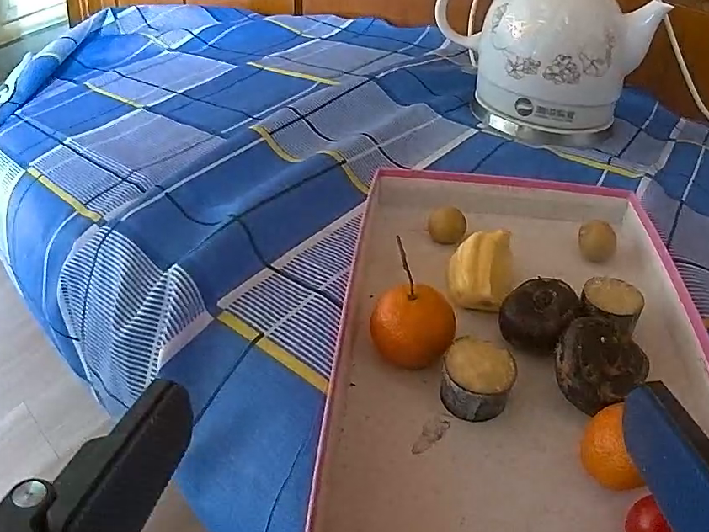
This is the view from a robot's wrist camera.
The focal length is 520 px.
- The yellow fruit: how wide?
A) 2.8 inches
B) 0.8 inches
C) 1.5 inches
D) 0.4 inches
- C) 1.5 inches
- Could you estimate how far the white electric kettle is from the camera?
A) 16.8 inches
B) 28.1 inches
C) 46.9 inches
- A) 16.8 inches
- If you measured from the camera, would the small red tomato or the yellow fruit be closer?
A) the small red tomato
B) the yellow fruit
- A) the small red tomato
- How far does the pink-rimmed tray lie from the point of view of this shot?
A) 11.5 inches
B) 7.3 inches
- B) 7.3 inches
